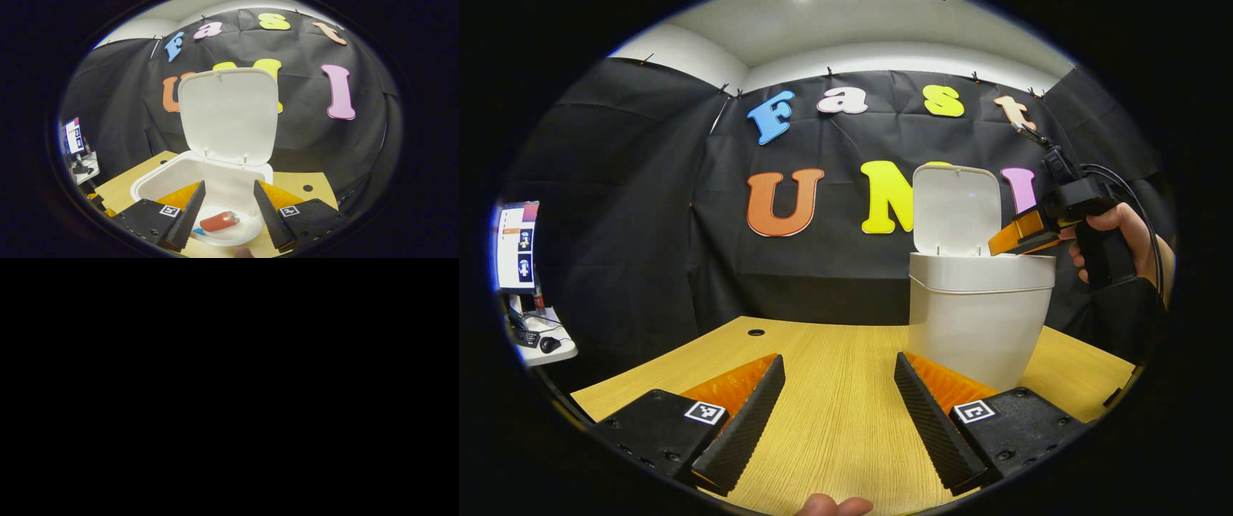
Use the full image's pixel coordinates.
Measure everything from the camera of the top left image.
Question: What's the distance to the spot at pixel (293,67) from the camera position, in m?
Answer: 0.388 meters

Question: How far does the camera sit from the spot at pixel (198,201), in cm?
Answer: 10.3 centimeters

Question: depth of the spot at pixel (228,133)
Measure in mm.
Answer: 212 millimeters

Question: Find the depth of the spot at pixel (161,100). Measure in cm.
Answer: 73.8 centimeters

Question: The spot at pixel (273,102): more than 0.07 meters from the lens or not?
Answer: Yep

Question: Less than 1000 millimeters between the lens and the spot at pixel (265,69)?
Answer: Yep

